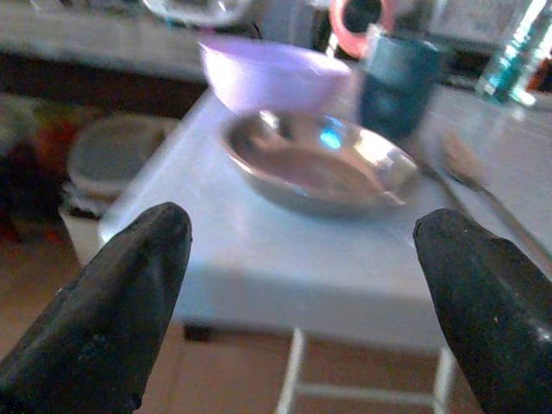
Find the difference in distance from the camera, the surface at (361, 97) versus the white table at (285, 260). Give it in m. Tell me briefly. The surface at (361, 97) is 0.168 m farther back.
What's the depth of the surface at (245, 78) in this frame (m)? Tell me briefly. The depth is 0.280 m.
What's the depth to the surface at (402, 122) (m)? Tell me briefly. Maybe 0.315 m.
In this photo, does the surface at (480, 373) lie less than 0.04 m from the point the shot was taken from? no
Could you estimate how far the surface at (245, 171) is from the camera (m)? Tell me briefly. Around 0.193 m.
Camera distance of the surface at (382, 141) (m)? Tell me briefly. About 0.268 m from the camera.
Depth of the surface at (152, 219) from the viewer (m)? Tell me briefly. That's 0.083 m.
